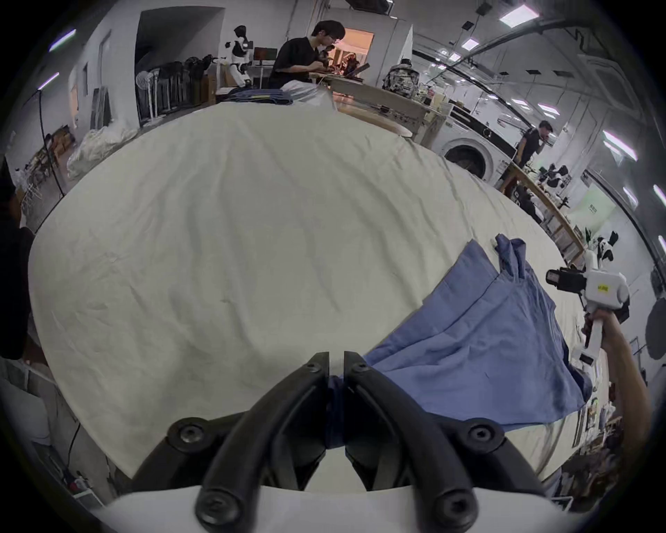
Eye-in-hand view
extra camera distance the spot at (x=428, y=172) compared to the spot at (x=429, y=400):
13.7 inches
the spot at (x=306, y=160) farther than the spot at (x=396, y=325) by:
5.5 inches
sensor-to-spot at (x=206, y=201) distance:
9.1 inches
the spot at (x=196, y=372) depth (from camera):
5.2 inches
sensor-to-spot at (x=234, y=360) distance:
5.8 inches
the spot at (x=206, y=201) ↔ the spot at (x=234, y=360) distance:
8.4 inches
